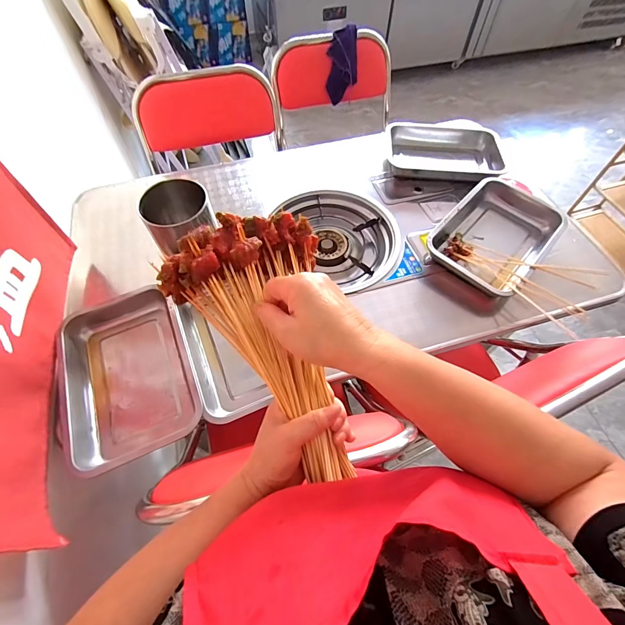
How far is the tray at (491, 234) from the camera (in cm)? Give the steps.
Edges: (526, 192), (459, 277)
Physical span ~ 26.5 cm
Span in pixels = sqrt((526 - 459)**2 + (277 - 192)**2) = 108 px
Focal length ~ 340 px
Depth = focal length * physical span / span in pixels = 340 * 26.5 / 108 = 83.4 cm
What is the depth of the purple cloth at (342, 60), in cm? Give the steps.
Edges: (343, 27), (340, 102)
Physical span ~ 25.4 cm
Span in pixels = sqrt((343 - 340)**2 + (102 - 27)**2) = 75 px
Depth = focal length * physical span / span in pixels = 340 * 25.4 / 75 = 115.1 cm
